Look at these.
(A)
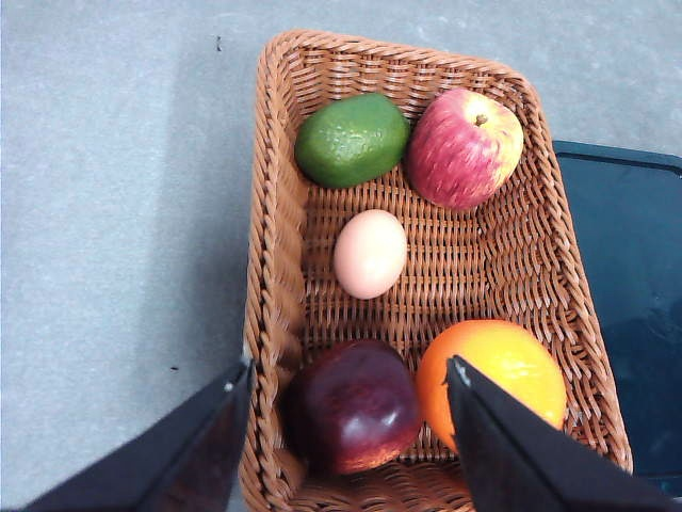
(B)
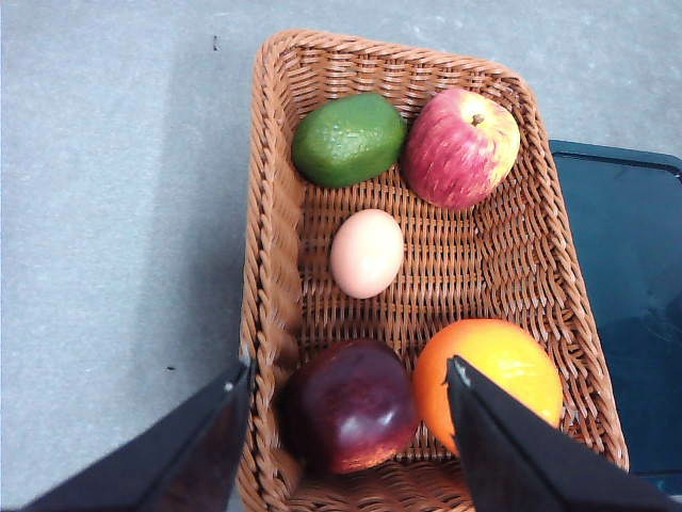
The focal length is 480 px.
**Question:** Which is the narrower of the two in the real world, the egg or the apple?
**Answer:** The egg.

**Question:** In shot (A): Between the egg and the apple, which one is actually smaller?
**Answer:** The egg.

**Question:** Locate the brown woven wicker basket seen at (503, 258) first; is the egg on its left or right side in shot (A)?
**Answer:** Left.

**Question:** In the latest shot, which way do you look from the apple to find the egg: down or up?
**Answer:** Down.

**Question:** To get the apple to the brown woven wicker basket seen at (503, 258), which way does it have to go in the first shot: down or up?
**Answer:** Down.

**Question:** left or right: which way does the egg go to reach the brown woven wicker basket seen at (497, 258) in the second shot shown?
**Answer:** Right.

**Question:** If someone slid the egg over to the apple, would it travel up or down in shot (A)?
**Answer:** Up.

